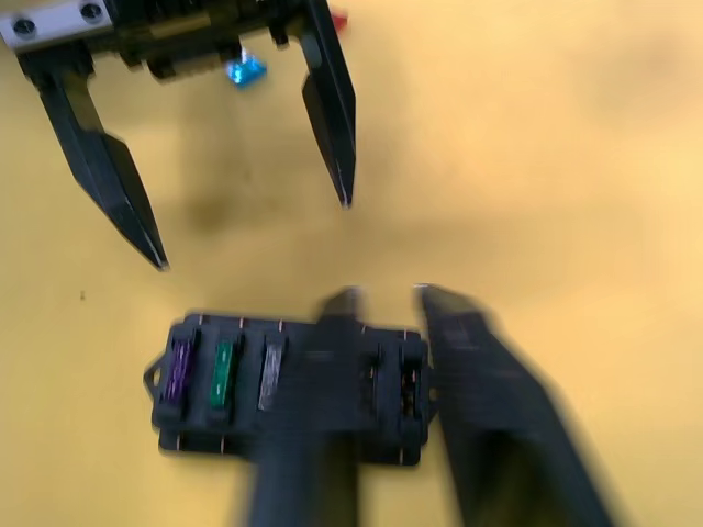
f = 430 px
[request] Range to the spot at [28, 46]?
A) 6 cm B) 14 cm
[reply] B
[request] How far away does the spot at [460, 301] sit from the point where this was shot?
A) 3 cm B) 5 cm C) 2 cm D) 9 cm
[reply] D
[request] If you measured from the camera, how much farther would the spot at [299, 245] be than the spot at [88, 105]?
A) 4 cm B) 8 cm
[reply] A
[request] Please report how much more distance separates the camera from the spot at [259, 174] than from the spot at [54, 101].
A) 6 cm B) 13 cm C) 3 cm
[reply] A
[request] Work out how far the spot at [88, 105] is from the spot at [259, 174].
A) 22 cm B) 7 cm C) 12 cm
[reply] B
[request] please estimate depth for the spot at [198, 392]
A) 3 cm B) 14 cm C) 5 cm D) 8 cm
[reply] B
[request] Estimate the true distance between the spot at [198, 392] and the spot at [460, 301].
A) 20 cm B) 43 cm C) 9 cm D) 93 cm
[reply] C
